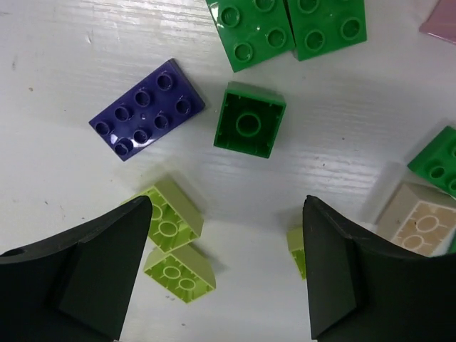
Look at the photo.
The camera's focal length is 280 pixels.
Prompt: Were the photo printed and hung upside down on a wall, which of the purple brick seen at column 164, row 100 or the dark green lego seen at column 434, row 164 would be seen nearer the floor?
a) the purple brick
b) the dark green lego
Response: a) the purple brick

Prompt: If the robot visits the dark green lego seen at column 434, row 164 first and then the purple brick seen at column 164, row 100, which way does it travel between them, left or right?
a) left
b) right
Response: a) left

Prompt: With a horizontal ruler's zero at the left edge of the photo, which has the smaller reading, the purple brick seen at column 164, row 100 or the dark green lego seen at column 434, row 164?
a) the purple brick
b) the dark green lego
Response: a) the purple brick

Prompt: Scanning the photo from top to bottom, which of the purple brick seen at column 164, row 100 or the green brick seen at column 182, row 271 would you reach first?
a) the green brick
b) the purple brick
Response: b) the purple brick

